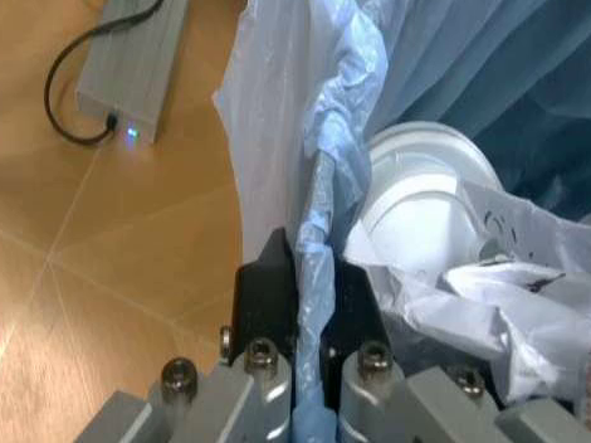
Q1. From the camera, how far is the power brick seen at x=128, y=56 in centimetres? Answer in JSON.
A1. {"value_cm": 66.2}

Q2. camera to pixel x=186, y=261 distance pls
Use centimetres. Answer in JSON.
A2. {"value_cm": 64.2}

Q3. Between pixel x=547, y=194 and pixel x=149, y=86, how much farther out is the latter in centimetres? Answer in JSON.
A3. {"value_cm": 43.0}

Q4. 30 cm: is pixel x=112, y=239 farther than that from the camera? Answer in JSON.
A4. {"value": true}

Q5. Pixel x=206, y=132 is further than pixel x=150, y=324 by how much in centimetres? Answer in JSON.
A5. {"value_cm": 13.6}

